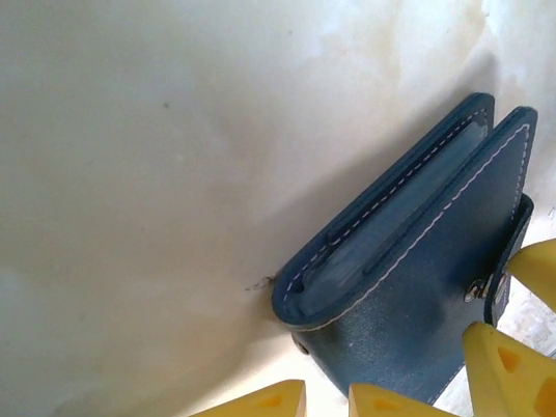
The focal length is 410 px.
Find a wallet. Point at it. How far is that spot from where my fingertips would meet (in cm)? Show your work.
Where the fingertips would meet: pixel (328, 401), depth ≈ 9.4 cm
Wallet: pixel (379, 298), depth ≈ 8.7 cm
Forward = object depth − fingertip depth = 8.7 − 9.4 = -0.7 cm
Right of the fingertips ≈ 1.1 cm
Down from the fingertips ≈ -2.5 cm
Total distance = √(forward² + right² + down²) = √((-0.7)² + 1.1² + (-2.5)²) = 2.8 cm
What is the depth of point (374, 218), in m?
0.090
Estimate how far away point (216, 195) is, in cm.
6.7
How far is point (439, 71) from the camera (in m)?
0.090
